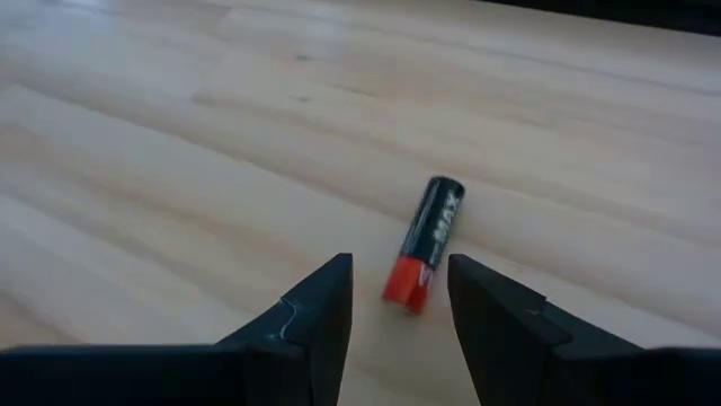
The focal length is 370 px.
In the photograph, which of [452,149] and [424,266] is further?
[452,149]

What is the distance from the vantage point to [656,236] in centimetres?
12.7

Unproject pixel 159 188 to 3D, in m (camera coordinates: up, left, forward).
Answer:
(0.008, 0.095, 0.169)

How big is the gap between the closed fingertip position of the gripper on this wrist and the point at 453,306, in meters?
0.019

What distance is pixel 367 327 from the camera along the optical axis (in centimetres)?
12.7

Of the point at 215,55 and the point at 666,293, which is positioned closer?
the point at 666,293

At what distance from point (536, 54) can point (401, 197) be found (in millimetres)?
99

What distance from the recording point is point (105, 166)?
180 millimetres

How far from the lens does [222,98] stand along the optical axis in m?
0.190

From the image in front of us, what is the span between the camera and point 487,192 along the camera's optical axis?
5.67 inches

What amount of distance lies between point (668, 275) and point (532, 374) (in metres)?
0.094

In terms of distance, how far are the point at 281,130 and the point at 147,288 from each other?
0.089m

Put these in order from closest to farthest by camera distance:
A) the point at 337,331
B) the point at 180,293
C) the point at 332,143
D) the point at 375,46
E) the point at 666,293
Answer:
the point at 337,331, the point at 666,293, the point at 180,293, the point at 332,143, the point at 375,46

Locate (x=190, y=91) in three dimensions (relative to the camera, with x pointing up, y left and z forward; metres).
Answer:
(0.061, 0.093, 0.196)

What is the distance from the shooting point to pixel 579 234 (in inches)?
5.17

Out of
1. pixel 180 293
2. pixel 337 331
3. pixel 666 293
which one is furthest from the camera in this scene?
pixel 180 293

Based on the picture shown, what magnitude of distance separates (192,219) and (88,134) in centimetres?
9.1

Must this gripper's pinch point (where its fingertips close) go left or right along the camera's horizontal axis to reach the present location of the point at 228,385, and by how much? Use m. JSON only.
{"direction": "left", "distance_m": 0.024}

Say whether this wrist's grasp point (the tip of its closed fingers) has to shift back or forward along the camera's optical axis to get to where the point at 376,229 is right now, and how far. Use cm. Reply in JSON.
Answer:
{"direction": "forward", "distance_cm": 3.4}

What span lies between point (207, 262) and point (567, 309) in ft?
0.440

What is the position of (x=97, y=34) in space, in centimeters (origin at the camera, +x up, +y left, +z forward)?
(11.1, 17.3, 23.4)

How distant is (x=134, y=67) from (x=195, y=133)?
75 millimetres

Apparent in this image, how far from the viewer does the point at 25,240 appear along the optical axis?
16.7 cm

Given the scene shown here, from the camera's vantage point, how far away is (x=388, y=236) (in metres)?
0.142

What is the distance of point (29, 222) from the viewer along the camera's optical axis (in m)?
0.171

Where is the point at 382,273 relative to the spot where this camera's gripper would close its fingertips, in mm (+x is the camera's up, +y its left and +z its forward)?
(-6, 4, 26)

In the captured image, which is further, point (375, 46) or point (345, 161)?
point (375, 46)
